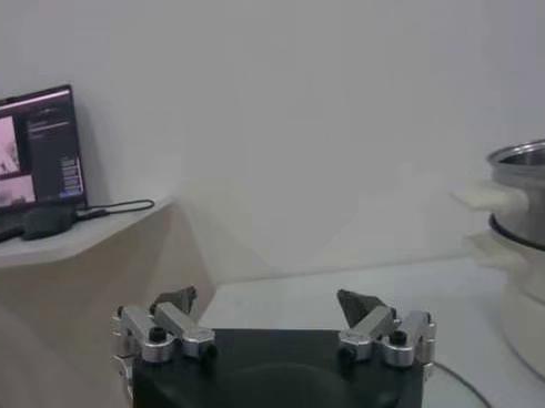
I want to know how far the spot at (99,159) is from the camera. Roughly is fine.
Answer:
Approx. 77 cm.
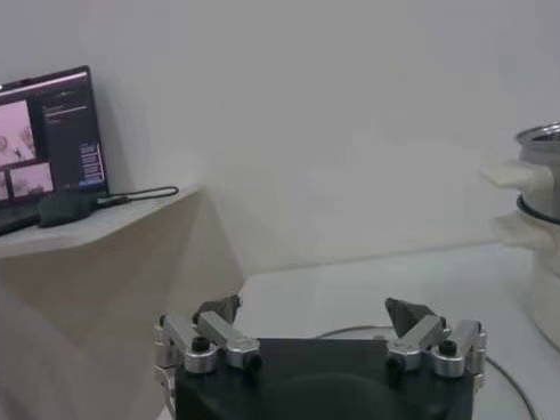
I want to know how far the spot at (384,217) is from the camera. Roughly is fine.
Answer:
Approx. 70 cm.
